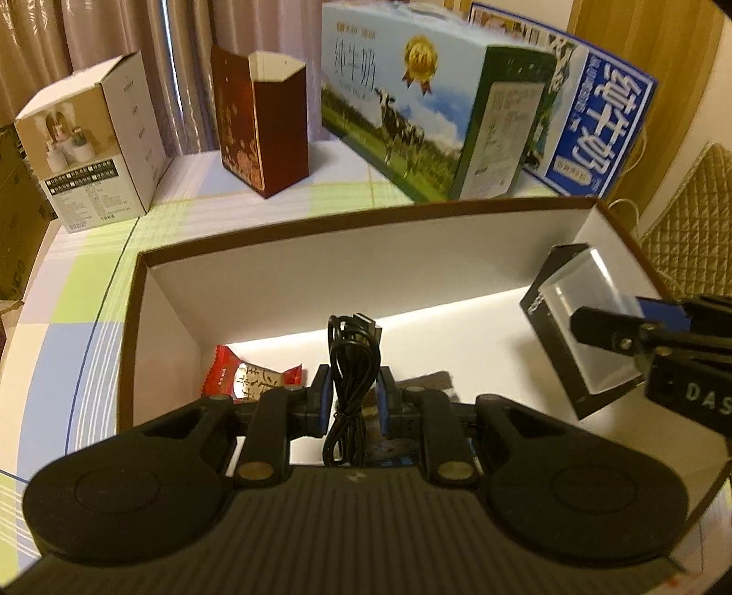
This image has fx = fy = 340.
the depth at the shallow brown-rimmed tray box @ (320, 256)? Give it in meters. 0.206 meters
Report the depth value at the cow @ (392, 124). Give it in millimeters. 345 millimeters
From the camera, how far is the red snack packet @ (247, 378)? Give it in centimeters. 21.5 centimeters
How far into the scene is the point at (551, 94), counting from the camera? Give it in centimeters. 34.0 centimeters
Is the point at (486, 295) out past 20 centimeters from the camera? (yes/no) yes
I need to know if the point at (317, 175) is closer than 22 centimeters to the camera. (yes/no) no
